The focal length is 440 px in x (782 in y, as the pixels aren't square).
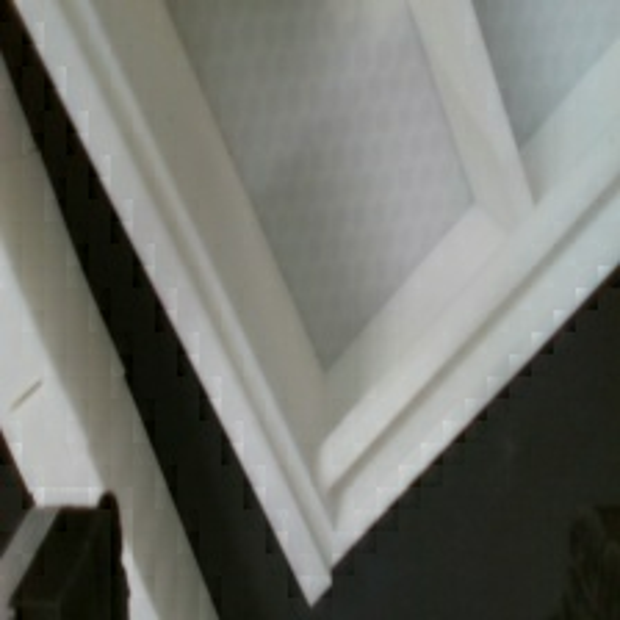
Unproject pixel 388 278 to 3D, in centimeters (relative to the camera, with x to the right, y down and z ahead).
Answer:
(2.6, -0.5, 15.1)

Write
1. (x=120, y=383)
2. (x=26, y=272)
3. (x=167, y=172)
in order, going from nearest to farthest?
(x=167, y=172) → (x=26, y=272) → (x=120, y=383)

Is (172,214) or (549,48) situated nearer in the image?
(172,214)

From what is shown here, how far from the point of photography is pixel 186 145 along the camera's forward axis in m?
0.105

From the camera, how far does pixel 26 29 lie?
0.134 m

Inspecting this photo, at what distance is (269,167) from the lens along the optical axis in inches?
5.63

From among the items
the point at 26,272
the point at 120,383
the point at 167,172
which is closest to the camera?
the point at 167,172

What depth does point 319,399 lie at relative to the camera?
0.450 ft

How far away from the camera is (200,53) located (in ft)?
0.447

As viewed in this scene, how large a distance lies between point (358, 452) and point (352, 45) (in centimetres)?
7.3

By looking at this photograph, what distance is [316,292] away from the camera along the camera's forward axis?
0.151 meters

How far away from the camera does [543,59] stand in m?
0.140

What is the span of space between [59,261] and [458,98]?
12.4cm

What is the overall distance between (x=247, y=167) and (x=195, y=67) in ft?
0.076

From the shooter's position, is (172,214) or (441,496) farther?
(441,496)

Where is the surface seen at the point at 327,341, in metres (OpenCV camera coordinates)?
(0.005, 0.007, 0.154)

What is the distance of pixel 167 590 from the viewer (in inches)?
5.85

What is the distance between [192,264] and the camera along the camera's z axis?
3.53 inches

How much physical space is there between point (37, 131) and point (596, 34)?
0.178 m

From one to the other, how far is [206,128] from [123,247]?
0.137 ft

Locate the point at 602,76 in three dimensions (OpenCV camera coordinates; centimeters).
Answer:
(9.0, -4.0, 13.7)

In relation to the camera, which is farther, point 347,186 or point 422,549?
point 422,549
